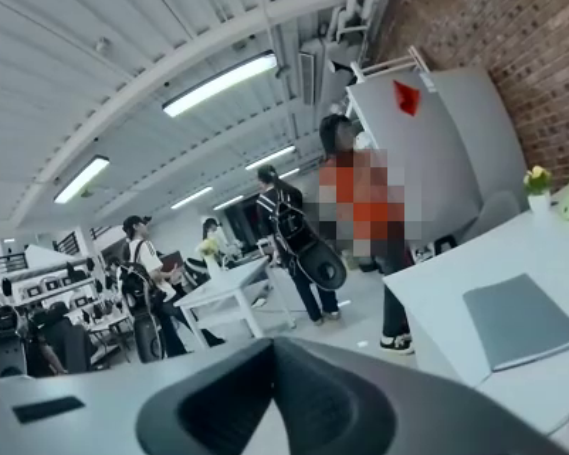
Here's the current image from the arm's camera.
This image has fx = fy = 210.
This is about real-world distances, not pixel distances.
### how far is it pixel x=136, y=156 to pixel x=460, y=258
393.5 cm.

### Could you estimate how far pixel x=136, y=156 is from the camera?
292.7 cm.

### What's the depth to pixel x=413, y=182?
96.0 cm.

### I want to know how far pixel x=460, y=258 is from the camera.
56.4 cm.

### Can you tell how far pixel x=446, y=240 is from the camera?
108.1 cm.

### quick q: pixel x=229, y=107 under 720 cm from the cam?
Yes.

